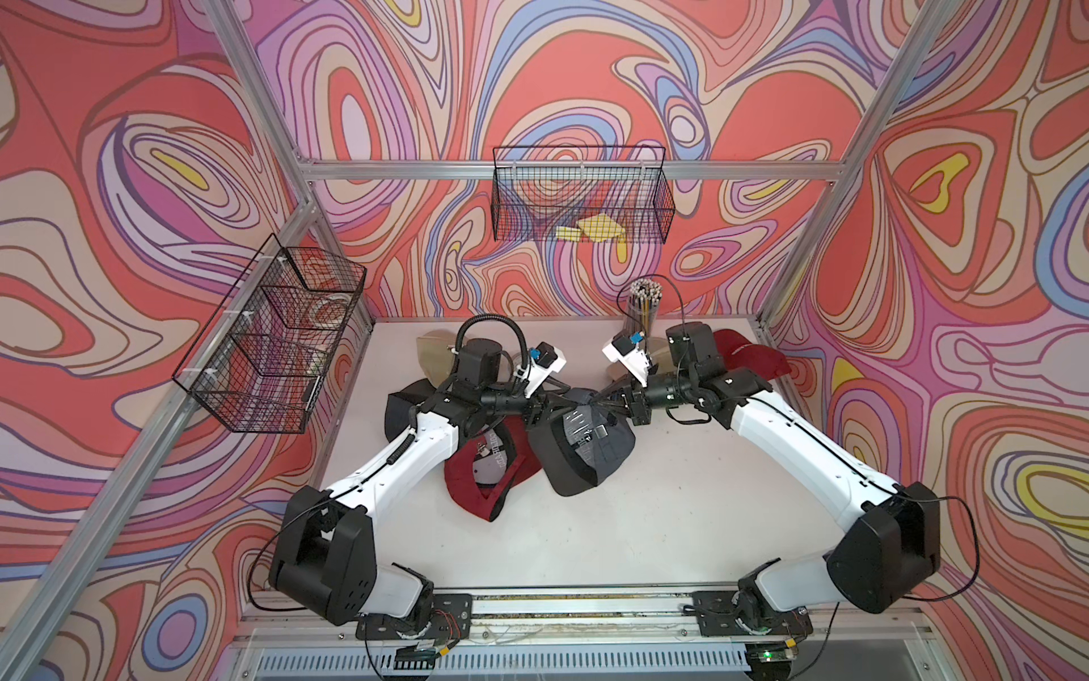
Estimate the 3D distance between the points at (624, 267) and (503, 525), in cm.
73.0
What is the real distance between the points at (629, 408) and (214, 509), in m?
0.72
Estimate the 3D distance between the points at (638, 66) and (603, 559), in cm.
95.7
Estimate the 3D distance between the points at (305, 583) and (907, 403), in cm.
99.7
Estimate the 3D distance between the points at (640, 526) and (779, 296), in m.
0.78
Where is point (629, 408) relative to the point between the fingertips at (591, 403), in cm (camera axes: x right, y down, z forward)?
6.0, 0.5, -3.5
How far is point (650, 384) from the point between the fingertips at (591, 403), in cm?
11.4
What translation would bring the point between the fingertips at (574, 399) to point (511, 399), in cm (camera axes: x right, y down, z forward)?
-10.8, -0.7, -7.0
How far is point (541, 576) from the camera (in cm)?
79.9
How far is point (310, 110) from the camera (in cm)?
83.0
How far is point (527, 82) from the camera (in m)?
0.81
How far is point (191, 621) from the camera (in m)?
0.65
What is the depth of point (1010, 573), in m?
0.61
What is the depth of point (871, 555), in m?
0.42
